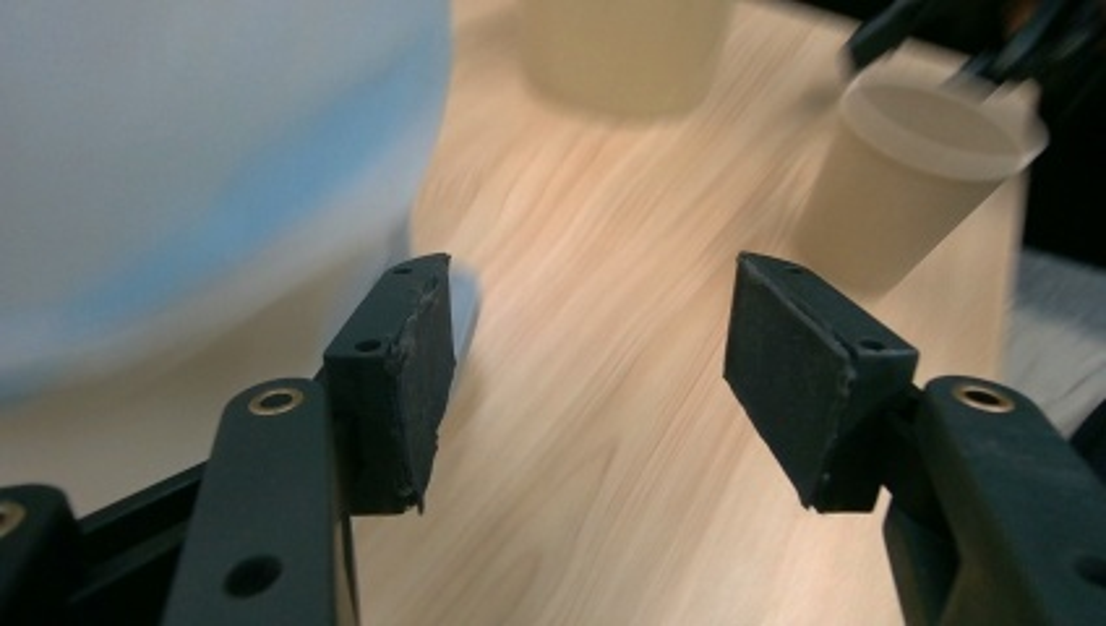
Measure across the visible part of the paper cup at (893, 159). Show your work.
True span ≈ 7.1 cm
Opposite edges: (840, 99), (953, 225)
Apparent span = sqrt((953 - 840)^2 + (225 - 99)^2) = 169 px
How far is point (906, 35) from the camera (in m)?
0.349
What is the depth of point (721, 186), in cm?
32.8
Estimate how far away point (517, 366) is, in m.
0.232
